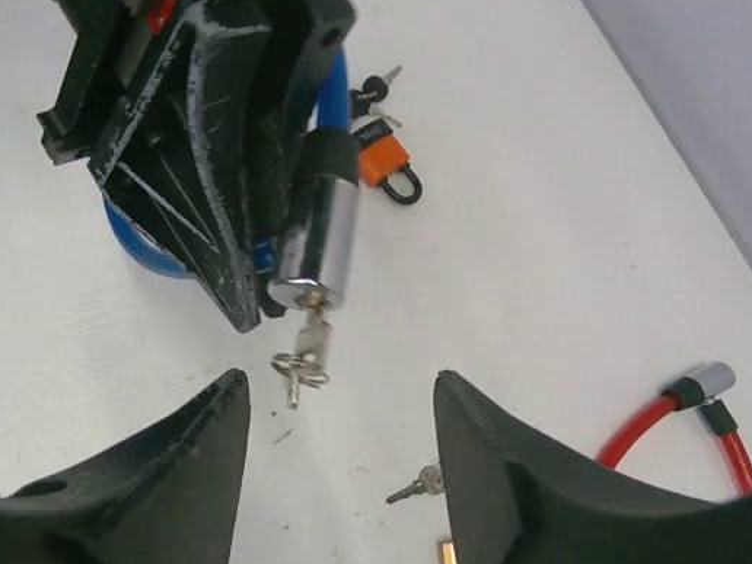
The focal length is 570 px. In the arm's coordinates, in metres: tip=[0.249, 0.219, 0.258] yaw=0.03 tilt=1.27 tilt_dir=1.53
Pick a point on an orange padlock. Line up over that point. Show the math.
Orange padlock: pixel (384, 158)
Where the gripper would land: (267, 477)
Error right in the image ≈ 0.077 m
Error up in the image ≈ 0.243 m
Image right, in the arm's axes = (cos(yaw), sin(yaw)) = (cos(0.03), sin(0.03)) = (1.000, 0.030)
Image up, in the arm's axes = (-sin(yaw), cos(yaw)) = (-0.030, 1.000)
Move = error right * image right + error up * image up = 0.077 * (1.000, 0.030) + 0.243 * (-0.030, 1.000) = (0.070, 0.245) m
New position = tip + move = (0.249, 0.219) + (0.070, 0.245) = (0.319, 0.464) m
Length of the move = sqrt(0.070^2 + 0.245^2) = 0.255 m
Already lined up (within 0.02 m)? 0.255 >= 0.02, so no
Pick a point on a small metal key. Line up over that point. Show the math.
Small metal key: pixel (429, 483)
Where the gripper would land: (267, 477)
Error right in the image ≈ 0.110 m
Error up in the image ≈ -0.001 m
Image right, in the arm's axes = (cos(yaw), sin(yaw)) = (cos(0.03), sin(0.03)) = (1.000, 0.030)
Image up, in the arm's axes = (-sin(yaw), cos(yaw)) = (-0.030, 1.000)
Move = error right * image right + error up * image up = 0.110 * (1.000, 0.030) + (-0.001) * (-0.030, 1.000) = (0.110, 0.002) m
New position = tip + move = (0.249, 0.219) + (0.110, 0.002) = (0.359, 0.221) m
Length of the move = sqrt(0.110^2 + 0.002^2) = 0.110 m
Already lined up (within 0.02 m)? 0.110 >= 0.02, so no
